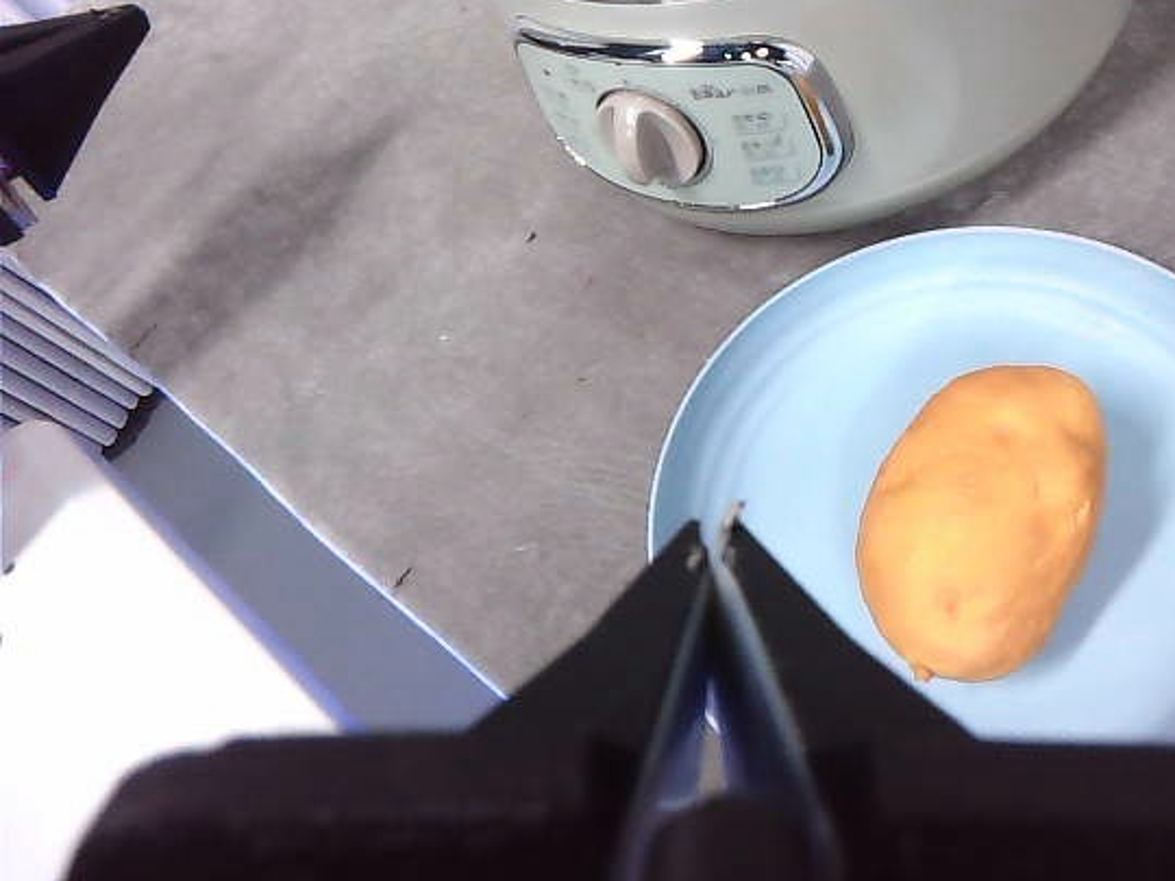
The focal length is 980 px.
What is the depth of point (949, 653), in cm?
26.0
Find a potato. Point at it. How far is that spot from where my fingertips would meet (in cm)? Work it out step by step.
Where the fingertips would meet: at (712, 545), depth ≈ 13.4 cm
Potato: at (984, 505), depth ≈ 25.9 cm
Ahead = object depth − fingertip depth = 25.9 − 13.4 = 12.5 cm
Right of the fingertips ≈ 7.2 cm
Down from the fingertips ≈ 1.4 cm
Distance = √(ahead² + right² + down²) = √(12.5² + 7.2² + 1.4²) = 14.5 cm
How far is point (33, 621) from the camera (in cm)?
44.5
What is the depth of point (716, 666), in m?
0.114
